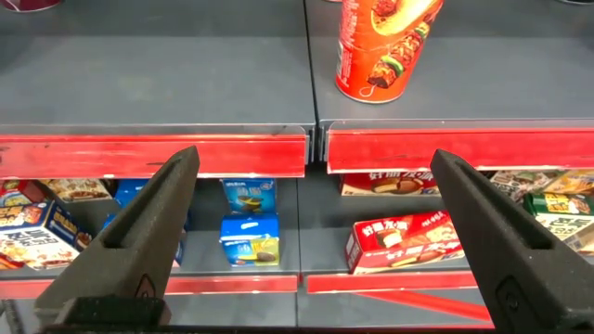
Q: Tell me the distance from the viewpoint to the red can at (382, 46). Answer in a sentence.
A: In camera coordinates, the red can at (382, 46) has a depth of 239 millimetres.
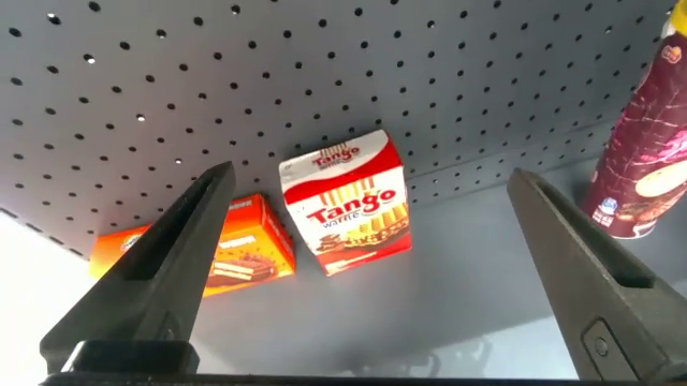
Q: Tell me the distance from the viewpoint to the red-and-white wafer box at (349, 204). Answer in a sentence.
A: In camera coordinates, the red-and-white wafer box at (349, 204) has a depth of 302 millimetres.
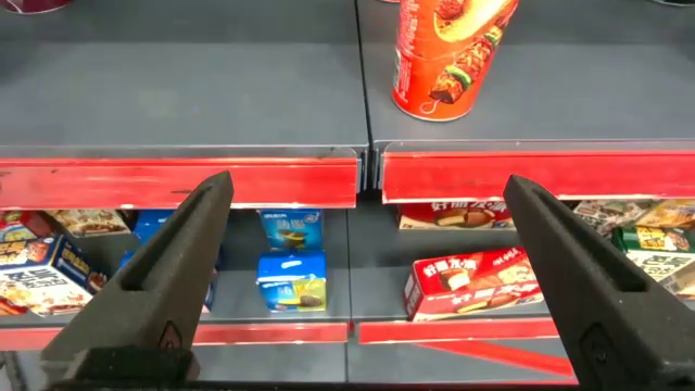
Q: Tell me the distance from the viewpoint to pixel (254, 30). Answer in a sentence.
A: In camera coordinates, pixel (254, 30) has a depth of 379 millimetres.
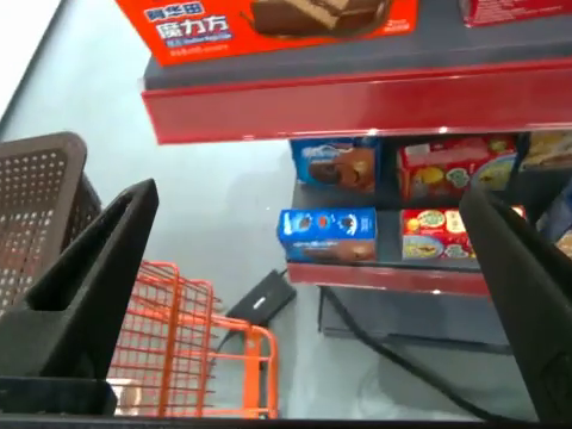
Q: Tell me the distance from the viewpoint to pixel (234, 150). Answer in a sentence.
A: In camera coordinates, pixel (234, 150) has a depth of 1304 millimetres.
